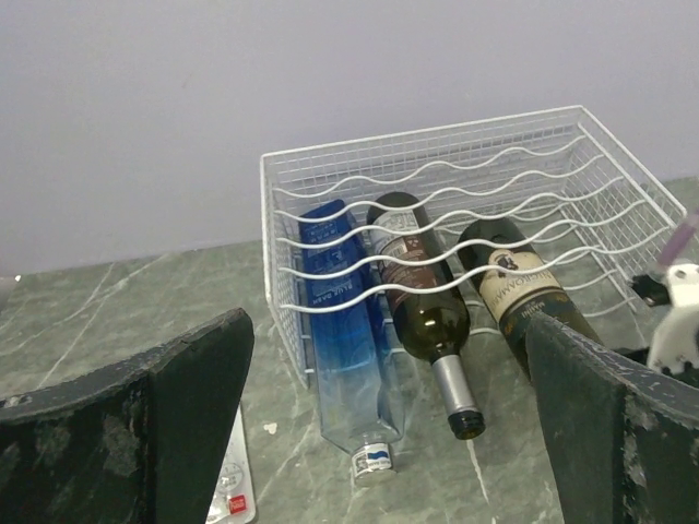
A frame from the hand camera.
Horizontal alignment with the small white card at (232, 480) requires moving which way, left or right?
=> left
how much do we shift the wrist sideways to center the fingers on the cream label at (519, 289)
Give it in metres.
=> 0.11 m right
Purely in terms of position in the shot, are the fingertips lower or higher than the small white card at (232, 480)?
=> higher
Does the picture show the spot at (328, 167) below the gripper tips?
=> no
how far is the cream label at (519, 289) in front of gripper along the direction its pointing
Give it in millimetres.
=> 172 mm
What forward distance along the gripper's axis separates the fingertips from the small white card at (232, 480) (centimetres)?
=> 3 cm
